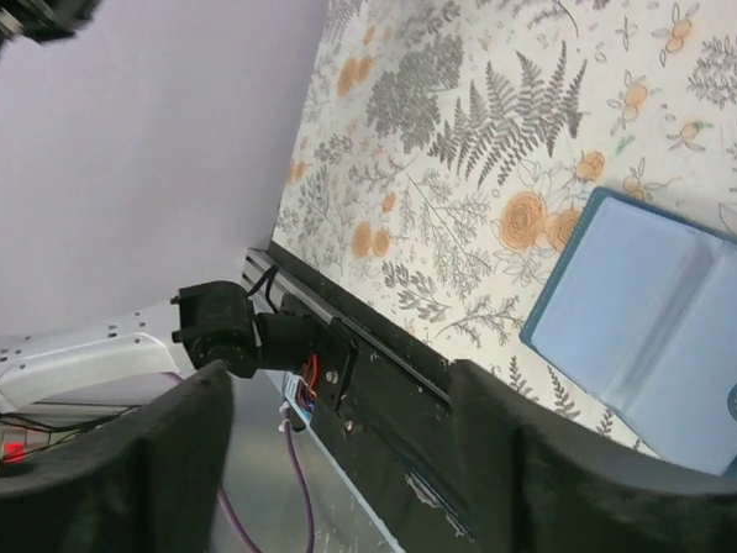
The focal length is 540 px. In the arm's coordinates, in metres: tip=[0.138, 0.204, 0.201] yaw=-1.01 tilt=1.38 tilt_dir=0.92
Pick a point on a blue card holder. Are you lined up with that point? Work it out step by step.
Blue card holder: at (698, 327)
Spot straight below the gripper: (700, 398)
Error right in the image ~ 0.002 m
Error up in the image ~ 0.032 m
Image right, in the arm's axes = (cos(yaw), sin(yaw)) = (cos(-1.01), sin(-1.01)) = (0.532, -0.847)
Image up, in the arm's axes = (-sin(yaw), cos(yaw)) = (0.847, 0.532)
Move = error right * image right + error up * image up = 0.002 * (0.532, -0.847) + 0.032 * (0.847, 0.532) = (0.028, 0.015) m
New position = tip + move = (0.138, 0.204) + (0.028, 0.015) = (0.166, 0.219) m
Length of the move = sqrt(0.028**2 + 0.015**2) = 0.032 m
Lined up (within 0.02 m)? 0.032 >= 0.02, so no
